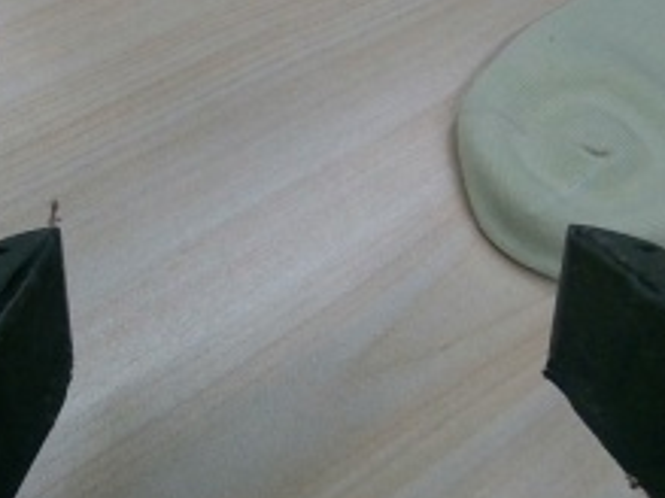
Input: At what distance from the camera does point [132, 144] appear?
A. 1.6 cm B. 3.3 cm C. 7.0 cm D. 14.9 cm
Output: D. 14.9 cm
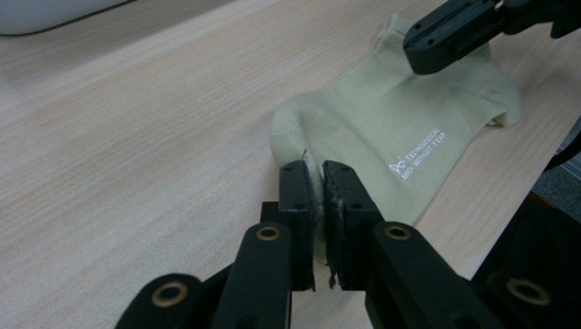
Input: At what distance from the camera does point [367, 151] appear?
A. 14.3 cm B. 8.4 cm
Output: A. 14.3 cm
